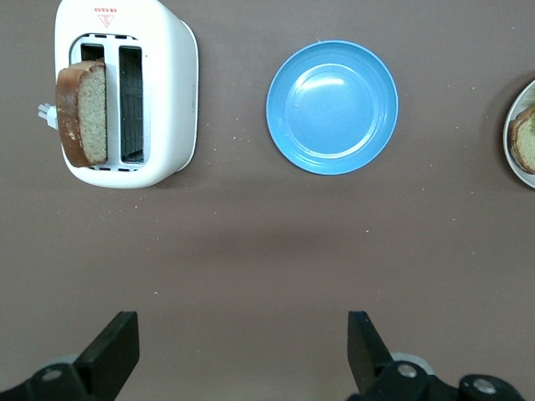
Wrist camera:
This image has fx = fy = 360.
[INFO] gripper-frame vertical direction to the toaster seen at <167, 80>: up
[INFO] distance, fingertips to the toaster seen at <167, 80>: 31.0 centimetres
